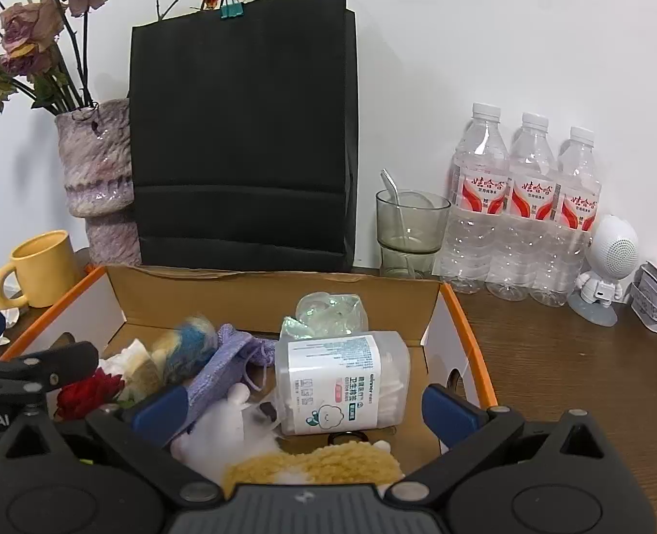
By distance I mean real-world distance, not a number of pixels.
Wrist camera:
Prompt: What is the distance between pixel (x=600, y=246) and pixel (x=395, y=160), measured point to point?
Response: Between pixel (x=600, y=246) and pixel (x=395, y=160), the distance is 28.0 centimetres.

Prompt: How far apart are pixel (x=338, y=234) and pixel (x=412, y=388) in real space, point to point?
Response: Straight-line distance, pixel (x=338, y=234) to pixel (x=412, y=388): 16.0 centimetres.

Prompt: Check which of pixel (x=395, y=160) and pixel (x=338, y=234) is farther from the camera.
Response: Of pixel (x=395, y=160) and pixel (x=338, y=234), the camera is farther from pixel (x=395, y=160).

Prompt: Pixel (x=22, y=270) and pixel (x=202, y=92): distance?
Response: The real-world distance between pixel (x=22, y=270) and pixel (x=202, y=92) is approximately 31.4 centimetres.

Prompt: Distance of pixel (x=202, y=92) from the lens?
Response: Relative to the camera, pixel (x=202, y=92) sits at a depth of 32.1 centimetres.

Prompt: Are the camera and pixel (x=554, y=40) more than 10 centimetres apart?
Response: yep

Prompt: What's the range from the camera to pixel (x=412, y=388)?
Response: Pixel (x=412, y=388) lies at roughly 27.5 centimetres from the camera.

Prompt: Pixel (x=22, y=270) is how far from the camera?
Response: From where the picture was taken, pixel (x=22, y=270) is about 33.4 centimetres away.

